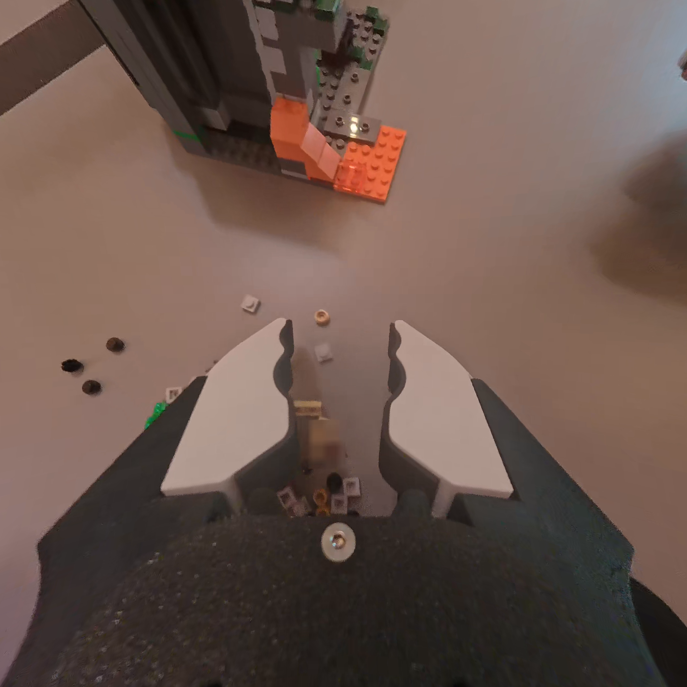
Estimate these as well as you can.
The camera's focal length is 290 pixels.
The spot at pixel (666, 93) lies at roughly 0.18 m from the camera.
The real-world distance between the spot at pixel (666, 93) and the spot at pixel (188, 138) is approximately 0.29 m.
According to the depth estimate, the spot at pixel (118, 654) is 0.04 m from the camera.
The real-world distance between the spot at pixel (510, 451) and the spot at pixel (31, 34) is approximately 0.37 m.
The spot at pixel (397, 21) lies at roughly 0.19 m from the camera.
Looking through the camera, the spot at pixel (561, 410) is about 0.15 m away.
